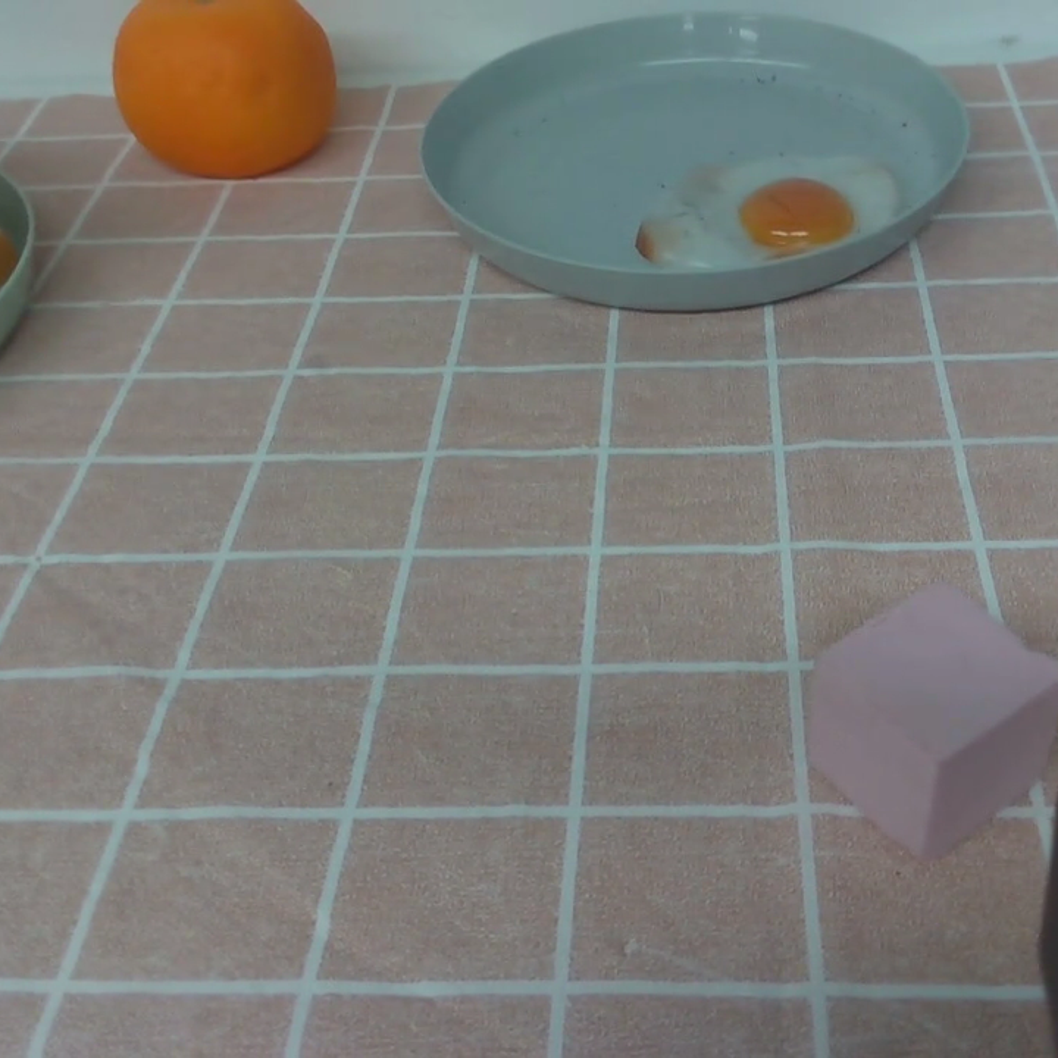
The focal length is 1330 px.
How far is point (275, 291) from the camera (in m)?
0.432
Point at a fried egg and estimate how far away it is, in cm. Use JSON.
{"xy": [782, 215], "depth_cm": 42.7}
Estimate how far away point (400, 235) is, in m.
0.454
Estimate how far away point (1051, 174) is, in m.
0.456
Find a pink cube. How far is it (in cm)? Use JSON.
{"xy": [930, 716], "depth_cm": 24.0}
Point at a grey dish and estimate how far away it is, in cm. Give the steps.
Location: (567, 147)
Endpoints: (422, 162), (963, 162)
Span in pixels = 963 - 422 = 541 px
Real span ≈ 18.3 cm
Distance from the camera = focal length × real span / span in pixels = 1330 × 18.3 / 541 = 45.0 cm
